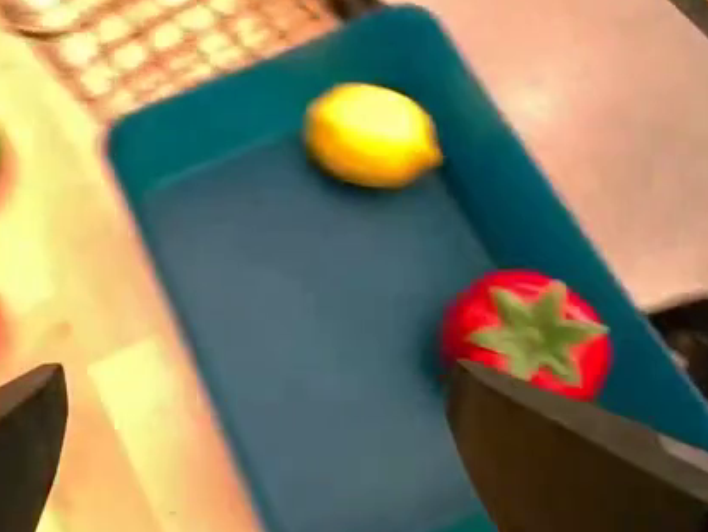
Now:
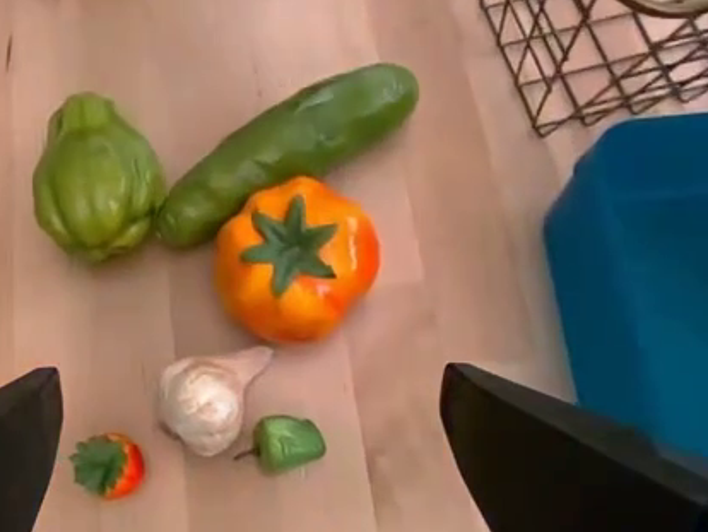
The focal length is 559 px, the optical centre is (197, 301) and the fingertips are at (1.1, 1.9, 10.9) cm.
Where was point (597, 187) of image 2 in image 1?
[132, 182]
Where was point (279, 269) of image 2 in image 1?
out of view
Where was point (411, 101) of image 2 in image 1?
out of view
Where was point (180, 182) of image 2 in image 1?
out of view
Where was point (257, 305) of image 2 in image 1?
out of view
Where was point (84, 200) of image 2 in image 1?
out of view
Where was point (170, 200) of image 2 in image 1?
out of view
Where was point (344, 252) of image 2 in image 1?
out of view
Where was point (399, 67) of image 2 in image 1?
out of view
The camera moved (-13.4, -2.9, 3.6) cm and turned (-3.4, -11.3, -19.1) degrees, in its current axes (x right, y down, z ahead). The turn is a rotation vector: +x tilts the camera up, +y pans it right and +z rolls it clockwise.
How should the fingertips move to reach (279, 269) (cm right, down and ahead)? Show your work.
Match in image 1: out of view, so can't triangulate
Depth: about 25.2 cm
Right of the camera = (x - centre x) * depth / focal length = (279 - 197) * 25.2 / 559 = 3.7 cm
Down from the camera = (y - centre y) * depth / focal length = (269 - 301) * 25.2 / 559 = -1.4 cm
From the fingertips = (right, down, depth) - fingertips = (3.7, -1.4, 25.2) - (1.1, 1.9, 10.9) = (2.6, -3.3, 14.3) cm
Between the fingers? no
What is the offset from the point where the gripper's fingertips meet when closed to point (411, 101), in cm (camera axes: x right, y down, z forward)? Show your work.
Match in image 1: out of view, so can't triangulate
Depth: about 30.6 cm
Right of the camera = (x - centre x) * depth / focal length = (411 - 197) * 30.6 / 559 = 11.7 cm
Down from the camera = (y - centre y) * depth / focal length = (101 - 301) * 30.6 / 559 = -10.9 cm
From the fingertips = (right, down, depth) - fingertips = (11.7, -10.9, 30.6) - (1.1, 1.9, 10.9) = (10.6, -12.8, 19.7) cm
Between the fingers? no
